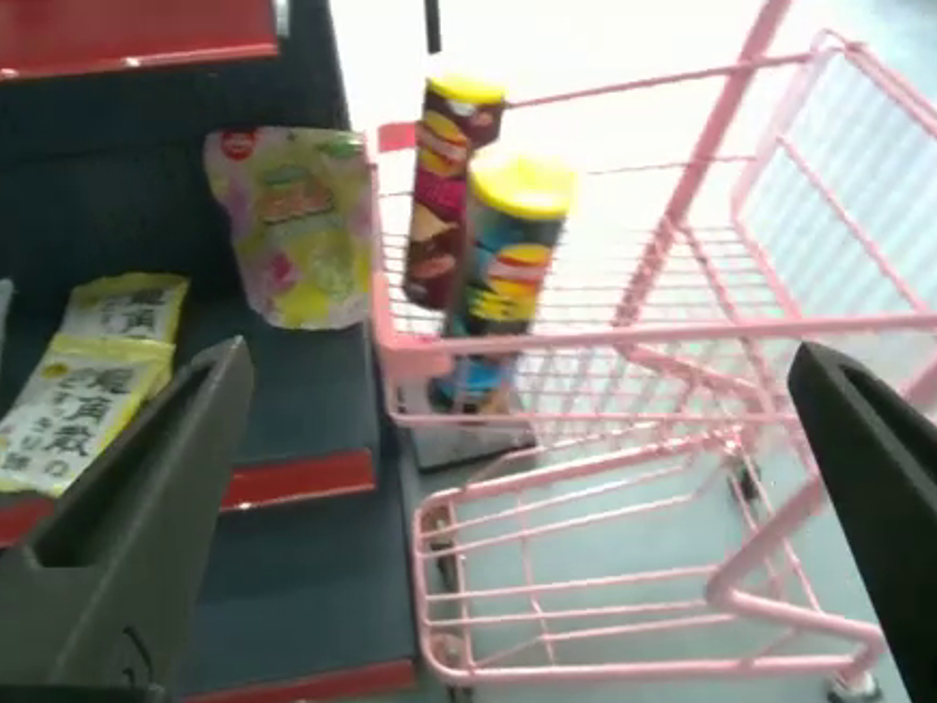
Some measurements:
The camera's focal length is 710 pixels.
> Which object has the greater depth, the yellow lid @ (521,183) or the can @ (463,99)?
The can.
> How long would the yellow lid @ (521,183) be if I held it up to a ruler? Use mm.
63mm.
